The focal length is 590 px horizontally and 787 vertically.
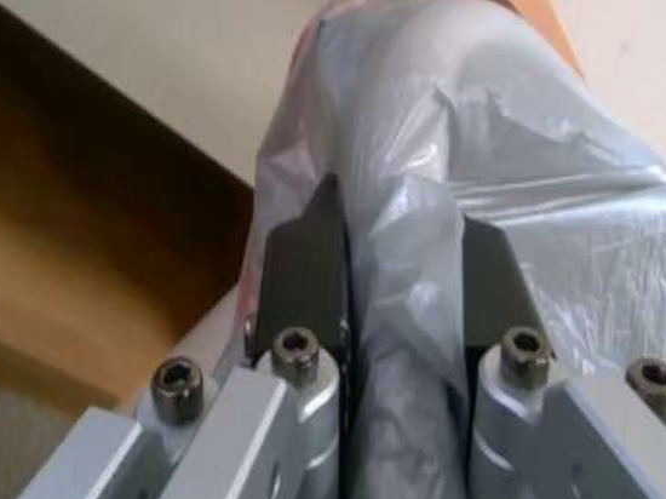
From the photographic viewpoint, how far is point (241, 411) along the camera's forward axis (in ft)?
0.264

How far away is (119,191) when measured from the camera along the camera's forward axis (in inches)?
22.19

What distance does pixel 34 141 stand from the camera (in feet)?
1.695

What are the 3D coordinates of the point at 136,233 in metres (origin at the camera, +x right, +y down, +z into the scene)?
(-0.187, -0.012, 0.557)

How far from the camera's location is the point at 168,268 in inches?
22.45

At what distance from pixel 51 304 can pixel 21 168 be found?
99mm

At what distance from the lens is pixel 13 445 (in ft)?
1.505

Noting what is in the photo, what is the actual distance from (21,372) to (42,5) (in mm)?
255

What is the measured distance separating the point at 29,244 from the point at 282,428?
18.18 inches

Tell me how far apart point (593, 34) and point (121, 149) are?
571 millimetres

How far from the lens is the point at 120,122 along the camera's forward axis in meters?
0.605

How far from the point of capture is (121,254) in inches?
21.06

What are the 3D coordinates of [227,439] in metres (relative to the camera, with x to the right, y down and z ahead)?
(-0.014, 0.018, 0.077)

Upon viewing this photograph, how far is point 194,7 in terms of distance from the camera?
281 mm

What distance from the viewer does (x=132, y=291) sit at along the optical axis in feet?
1.730

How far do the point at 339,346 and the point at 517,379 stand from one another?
1.08 inches

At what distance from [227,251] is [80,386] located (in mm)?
209

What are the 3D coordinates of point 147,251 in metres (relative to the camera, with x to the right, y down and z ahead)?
(-0.177, 0.001, 0.558)
